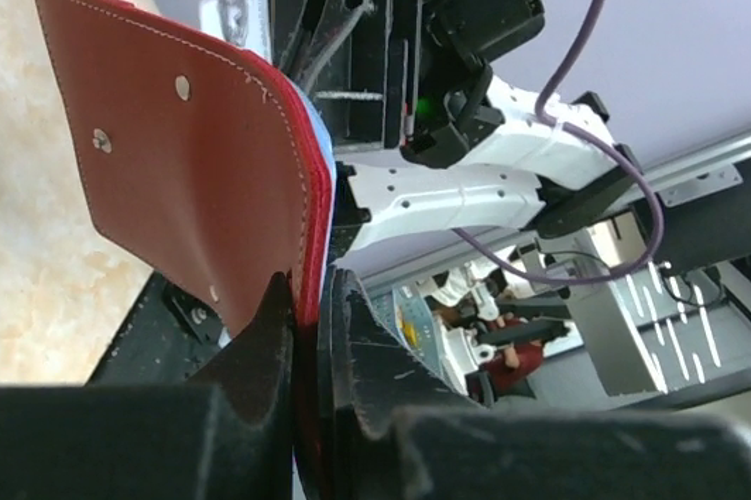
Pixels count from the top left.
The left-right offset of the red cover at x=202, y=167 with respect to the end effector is three centimetres left.
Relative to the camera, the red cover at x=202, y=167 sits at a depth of sixteen centimetres.
